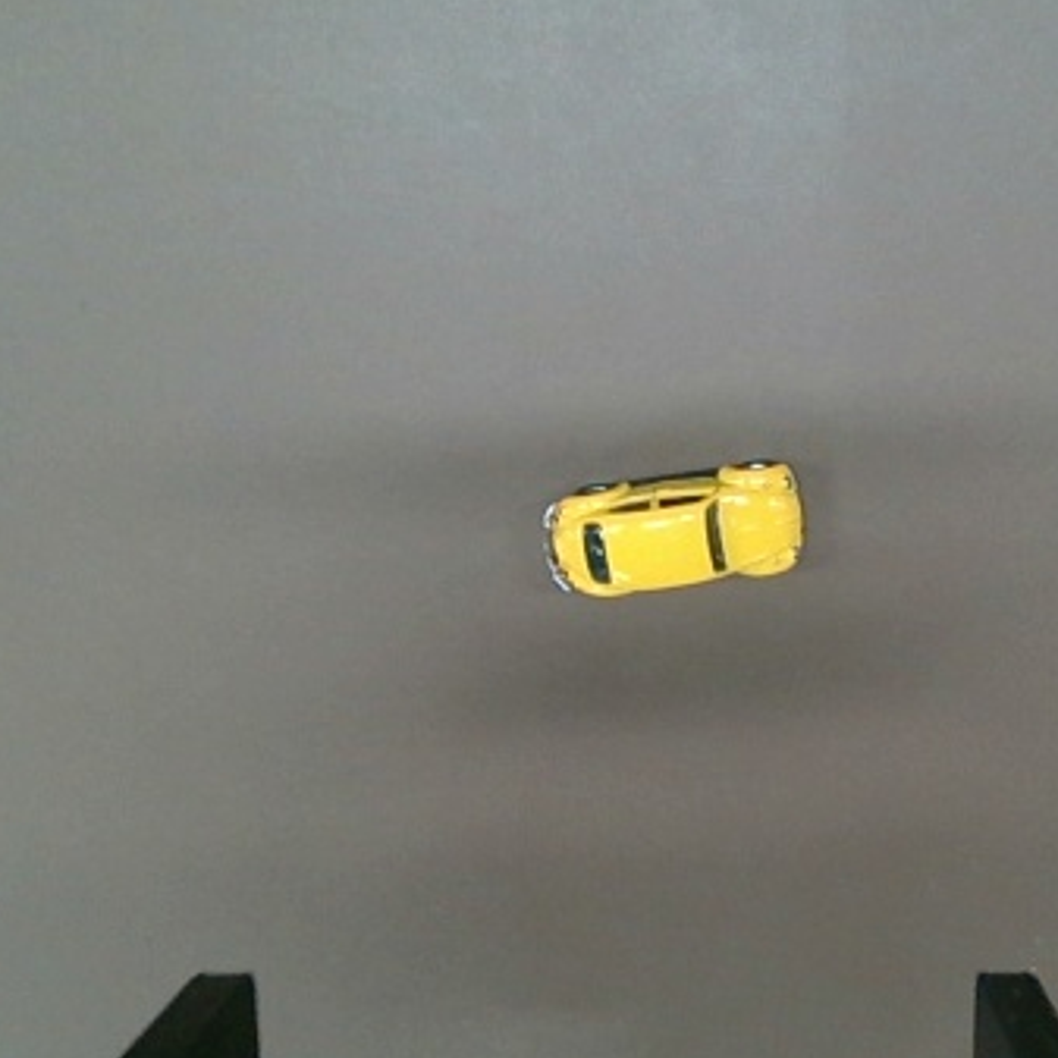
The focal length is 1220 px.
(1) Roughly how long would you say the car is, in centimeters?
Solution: Looks like 10.8 centimetres.
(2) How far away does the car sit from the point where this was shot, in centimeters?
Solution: Roughly 50.0 centimetres from the viewpoint.
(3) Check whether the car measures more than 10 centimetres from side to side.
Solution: No.
